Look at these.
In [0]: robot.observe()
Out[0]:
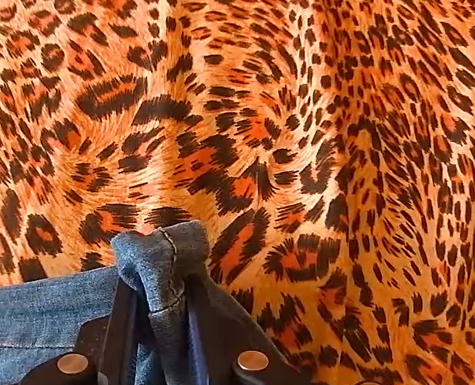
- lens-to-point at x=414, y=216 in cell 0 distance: 8.3 inches
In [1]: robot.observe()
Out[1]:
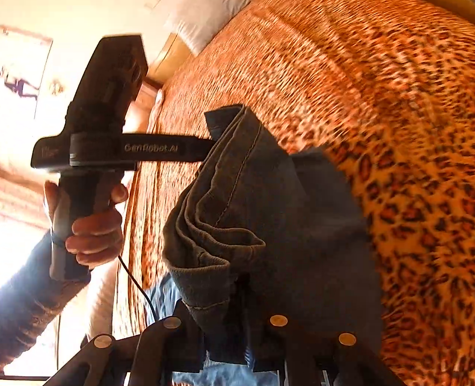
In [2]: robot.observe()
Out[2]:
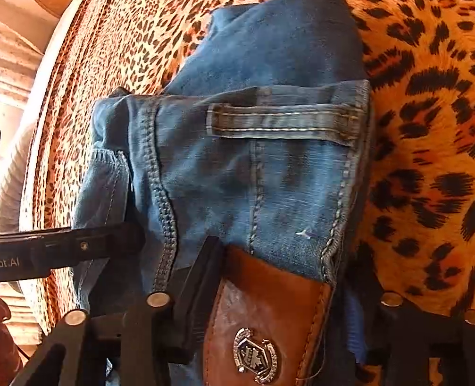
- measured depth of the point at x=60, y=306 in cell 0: 5.0 inches
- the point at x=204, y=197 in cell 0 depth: 7.8 inches
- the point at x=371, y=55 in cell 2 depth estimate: 4.9 inches
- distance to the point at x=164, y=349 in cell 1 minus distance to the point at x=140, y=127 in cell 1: -67.5 inches
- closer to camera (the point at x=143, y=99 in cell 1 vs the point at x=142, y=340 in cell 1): the point at x=142, y=340 in cell 1
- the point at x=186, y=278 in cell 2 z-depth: 3.7 inches
